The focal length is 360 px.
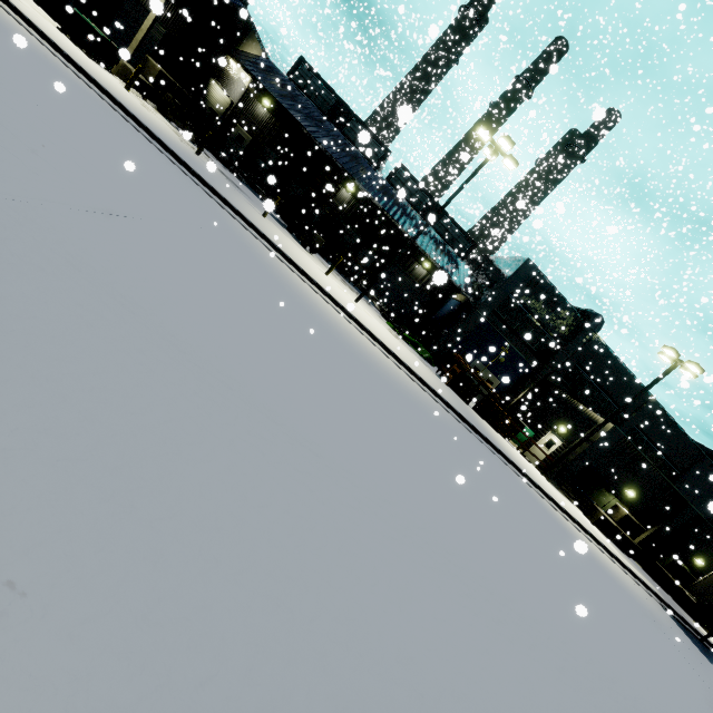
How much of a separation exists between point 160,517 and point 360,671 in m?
1.74

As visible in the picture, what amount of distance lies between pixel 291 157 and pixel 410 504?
3200 centimetres

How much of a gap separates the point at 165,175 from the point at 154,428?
9713mm

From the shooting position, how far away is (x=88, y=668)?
1523 mm

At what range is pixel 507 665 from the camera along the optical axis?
387cm

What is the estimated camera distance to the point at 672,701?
23.9 feet

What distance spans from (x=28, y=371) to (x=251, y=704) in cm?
243

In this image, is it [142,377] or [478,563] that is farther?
[478,563]

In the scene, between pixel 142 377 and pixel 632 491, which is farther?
pixel 632 491

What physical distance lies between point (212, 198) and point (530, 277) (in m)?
22.5

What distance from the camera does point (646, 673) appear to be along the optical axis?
24.5ft

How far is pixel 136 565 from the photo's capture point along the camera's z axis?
196 cm

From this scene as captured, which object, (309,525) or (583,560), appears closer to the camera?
(309,525)

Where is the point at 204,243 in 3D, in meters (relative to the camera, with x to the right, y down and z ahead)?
(-3.25, -2.42, 7.63)

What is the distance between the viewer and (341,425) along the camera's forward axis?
5.56 m

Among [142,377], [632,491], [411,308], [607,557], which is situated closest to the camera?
[142,377]

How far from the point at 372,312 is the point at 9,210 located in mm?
20111

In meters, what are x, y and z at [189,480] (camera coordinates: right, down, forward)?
(-1.24, 0.92, 2.65)

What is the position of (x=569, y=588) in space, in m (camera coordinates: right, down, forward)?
(4.83, 5.26, 8.08)

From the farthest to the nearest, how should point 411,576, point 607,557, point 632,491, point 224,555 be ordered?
point 632,491
point 607,557
point 411,576
point 224,555

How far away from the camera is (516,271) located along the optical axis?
25781 millimetres

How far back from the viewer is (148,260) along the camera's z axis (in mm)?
4992

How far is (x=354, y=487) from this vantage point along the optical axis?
14.3 ft
